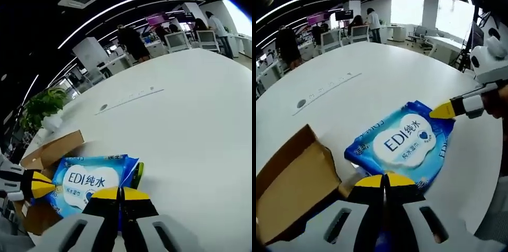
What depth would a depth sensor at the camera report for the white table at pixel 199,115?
19.4 cm
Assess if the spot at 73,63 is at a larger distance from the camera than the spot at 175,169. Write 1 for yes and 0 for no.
1
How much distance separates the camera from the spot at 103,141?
29.3 cm
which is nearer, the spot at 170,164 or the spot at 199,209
the spot at 199,209
